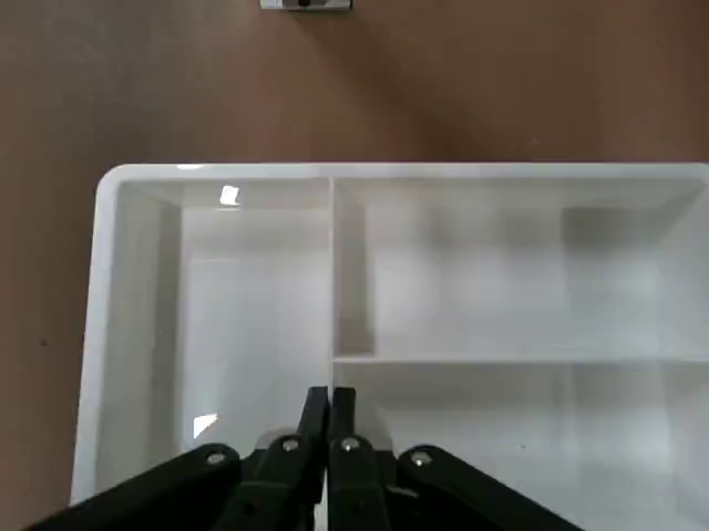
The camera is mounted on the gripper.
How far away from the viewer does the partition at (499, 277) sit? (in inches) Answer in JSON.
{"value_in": 7.6}
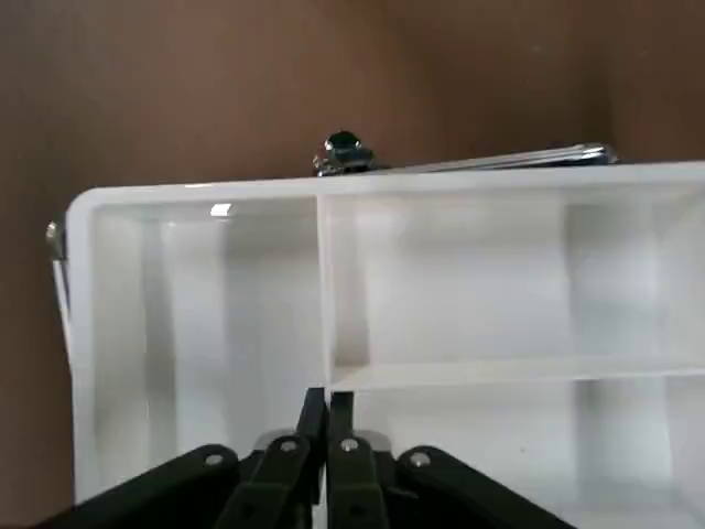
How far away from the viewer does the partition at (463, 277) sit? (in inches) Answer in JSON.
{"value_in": 8.1}
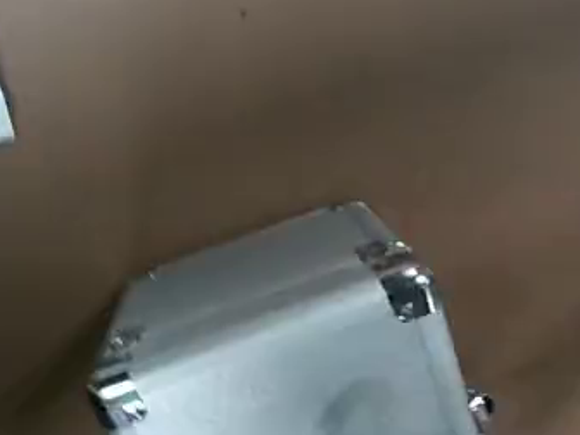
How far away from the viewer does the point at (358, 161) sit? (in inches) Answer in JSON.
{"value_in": 16.9}
